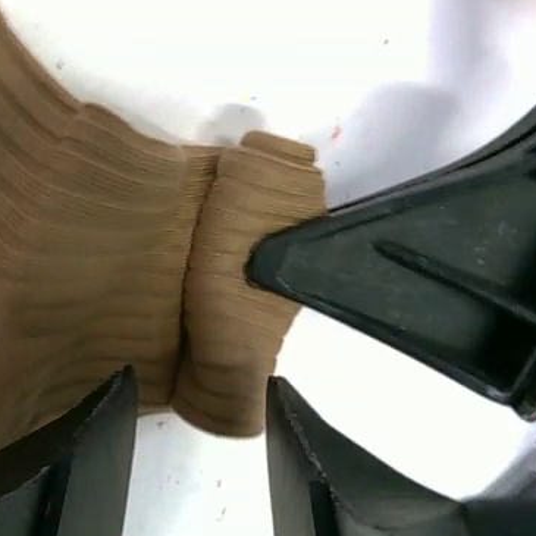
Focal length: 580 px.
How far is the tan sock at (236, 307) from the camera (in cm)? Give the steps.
Physical span ~ 8.7 cm
Opposite edges: (204, 430), (281, 139)
Apparent span = sqrt((281 - 204)**2 + (430 - 139)**2) = 301 px
Depth = focal length * physical span / apparent span = 580 * 8.7 / 301 = 16.8 cm
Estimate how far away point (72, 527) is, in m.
0.085
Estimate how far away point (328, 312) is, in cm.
16.4
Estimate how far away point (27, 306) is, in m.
0.139
